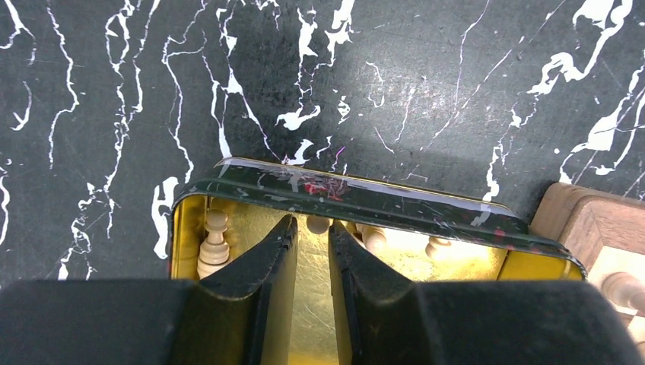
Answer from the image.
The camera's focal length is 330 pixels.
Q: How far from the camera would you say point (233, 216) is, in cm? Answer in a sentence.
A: I'd estimate 18.1 cm.
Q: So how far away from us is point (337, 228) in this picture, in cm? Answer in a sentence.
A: It's about 12.7 cm away.
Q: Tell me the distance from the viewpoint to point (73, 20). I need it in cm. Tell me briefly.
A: Close to 15.8 cm.
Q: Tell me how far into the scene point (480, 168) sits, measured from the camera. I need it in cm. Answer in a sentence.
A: I'd say 17.4 cm.
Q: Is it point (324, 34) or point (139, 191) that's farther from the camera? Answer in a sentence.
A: My answer is point (139, 191).
